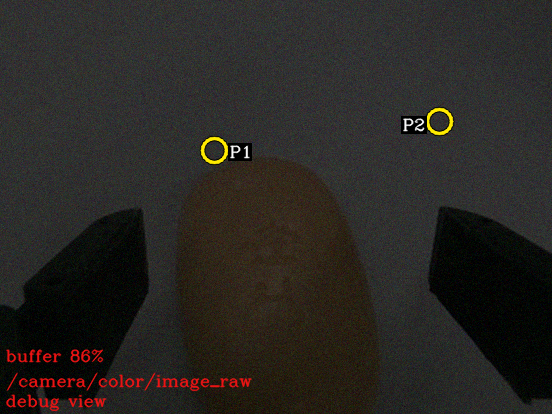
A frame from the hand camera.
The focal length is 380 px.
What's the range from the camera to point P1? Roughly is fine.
16 cm, roughly.
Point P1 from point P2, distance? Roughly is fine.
10 cm or so.
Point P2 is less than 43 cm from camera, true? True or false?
True
